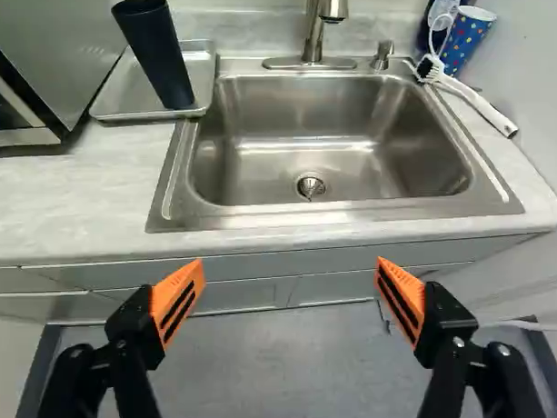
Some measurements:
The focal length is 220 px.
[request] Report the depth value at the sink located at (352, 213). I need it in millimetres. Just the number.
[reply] 352
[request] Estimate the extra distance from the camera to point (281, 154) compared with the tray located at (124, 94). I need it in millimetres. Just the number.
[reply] 196
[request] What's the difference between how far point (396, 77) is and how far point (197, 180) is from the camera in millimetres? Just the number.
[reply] 172
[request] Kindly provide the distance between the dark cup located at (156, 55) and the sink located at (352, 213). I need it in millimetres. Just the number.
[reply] 436
